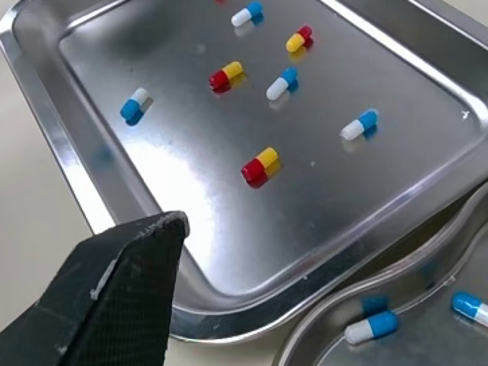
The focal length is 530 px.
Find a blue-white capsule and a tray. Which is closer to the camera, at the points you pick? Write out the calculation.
Blue-white capsule: pixel (378, 324), depth ≈ 19.6 cm
Tray: pixel (459, 96), depth ≈ 27.0 cm
Compare the depths: 19.6 < 27.0
Closer: blue-white capsule
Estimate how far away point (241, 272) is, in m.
0.227
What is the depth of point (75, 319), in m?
0.063
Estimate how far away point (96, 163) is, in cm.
26.1
